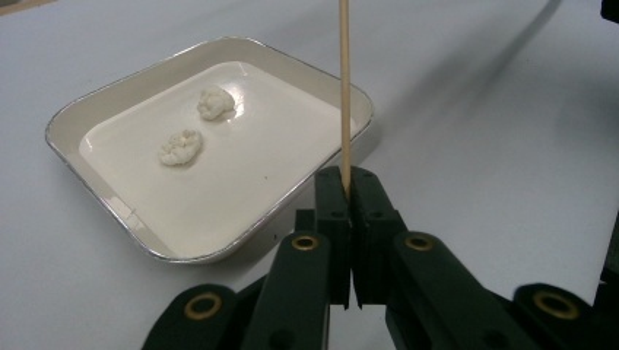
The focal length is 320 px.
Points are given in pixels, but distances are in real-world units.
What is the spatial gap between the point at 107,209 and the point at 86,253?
0.03 metres

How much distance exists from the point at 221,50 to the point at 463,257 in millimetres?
220

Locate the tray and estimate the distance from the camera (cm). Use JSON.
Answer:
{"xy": [110, 108], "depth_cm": 20.6}

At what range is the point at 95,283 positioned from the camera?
0.14m

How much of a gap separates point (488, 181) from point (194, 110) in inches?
7.37

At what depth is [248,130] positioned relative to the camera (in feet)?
0.66

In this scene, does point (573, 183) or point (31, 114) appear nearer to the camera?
point (573, 183)

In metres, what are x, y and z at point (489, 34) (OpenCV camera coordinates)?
(0.166, -0.130, 0.290)

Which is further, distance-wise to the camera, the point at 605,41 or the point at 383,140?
the point at 605,41

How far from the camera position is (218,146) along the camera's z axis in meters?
0.19

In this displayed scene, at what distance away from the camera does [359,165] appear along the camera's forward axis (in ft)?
0.61

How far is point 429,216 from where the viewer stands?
6.36 inches

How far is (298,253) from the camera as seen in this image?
67 mm

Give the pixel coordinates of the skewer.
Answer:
[345,94]

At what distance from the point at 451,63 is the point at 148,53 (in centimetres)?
25.4

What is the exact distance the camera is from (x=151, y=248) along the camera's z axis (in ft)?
0.46

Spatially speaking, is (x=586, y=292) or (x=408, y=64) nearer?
(x=586, y=292)

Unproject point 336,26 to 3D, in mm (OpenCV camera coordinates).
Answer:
(25, -141, 301)

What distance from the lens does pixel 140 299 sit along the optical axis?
0.441ft
